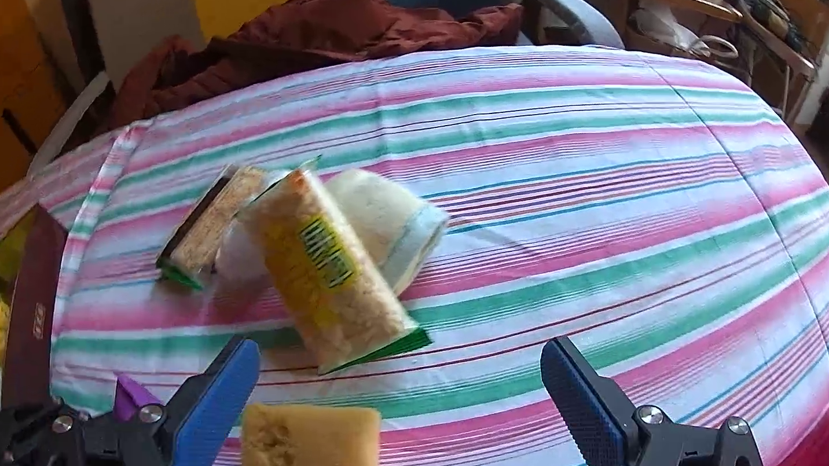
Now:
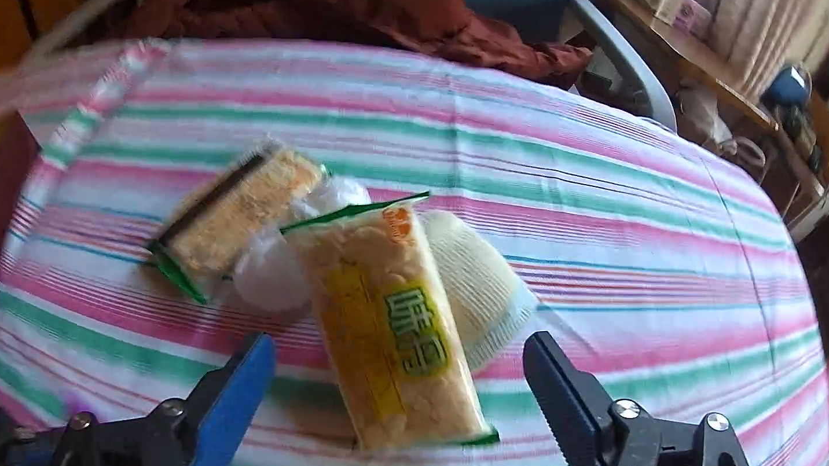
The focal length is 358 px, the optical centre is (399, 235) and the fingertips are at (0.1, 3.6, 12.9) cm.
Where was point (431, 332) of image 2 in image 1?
[336, 249]
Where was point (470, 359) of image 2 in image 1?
[385, 271]
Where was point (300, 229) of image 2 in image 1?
[244, 210]
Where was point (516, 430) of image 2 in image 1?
[465, 337]
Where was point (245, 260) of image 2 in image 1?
[220, 247]
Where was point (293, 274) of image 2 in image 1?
[247, 245]
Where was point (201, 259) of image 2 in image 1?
[193, 259]
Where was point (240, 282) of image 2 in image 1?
[221, 264]
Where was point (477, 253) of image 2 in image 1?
[376, 189]
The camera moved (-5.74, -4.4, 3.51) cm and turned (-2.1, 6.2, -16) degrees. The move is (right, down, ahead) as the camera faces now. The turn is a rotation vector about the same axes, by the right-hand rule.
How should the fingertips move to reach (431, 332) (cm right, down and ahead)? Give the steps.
Match in image 1: (336, 249)
Lens distortion: small
Without the rotation = (336, 249) rotated by (2.1, -6.2, 16) degrees = (296, 212)
Disparity in x = 296 - 431 = -135 px
Pixels from centre = 296 - 399 = -103 px
Depth = (focal length * move right - pixels from centre * move ahead) / disparity = (358 * (-5.74) - (-103) * 3.51) / (-135) = (-2054.92 - (-361.53)) / (-135) = -1693.39 / (-135) = 12.5 cm
Right of the camera = (x - centre x) * depth / focal length = (431 - 399) * 12.5 / 358 = 1.1 cm
Down from the camera = (y - centre y) * depth / focal length = (332 - 235) * 12.5 / 358 = 3.4 cm
Offset = (right, down, depth) - fingertips = (1.1, 3.4, 12.5) - (0.1, 3.6, 12.9) = (1.0, -0.2, -0.4) cm
Would closing now pinch that exact spot? yes
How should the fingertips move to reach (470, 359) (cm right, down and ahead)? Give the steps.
Match in image 1: (385, 271)
Lens distortion: small
Without the rotation = (385, 271) rotated by (2.1, -6.2, 16) degrees = (339, 248)
Disparity in x = 339 - 470 = -131 px
Pixels from centre = 339 - 399 = -60 px
Depth = (focal length * move right - pixels from centre * move ahead) / disparity = (358 * (-5.74) - (-60) * 3.51) / (-131) = (-2054.92 - (-210.6)) / (-131) = -1844.32 / (-131) = 14.1 cm
Right of the camera ~ 2.9 cm
Down from the camera ~ 5.1 cm
Offset = (right, down, depth) - fingertips = (2.9, 5.1, 14.1) - (0.1, 3.6, 12.9) = (2.8, 1.5, 1.2) cm
Would closing now pinch that exact spot? maybe
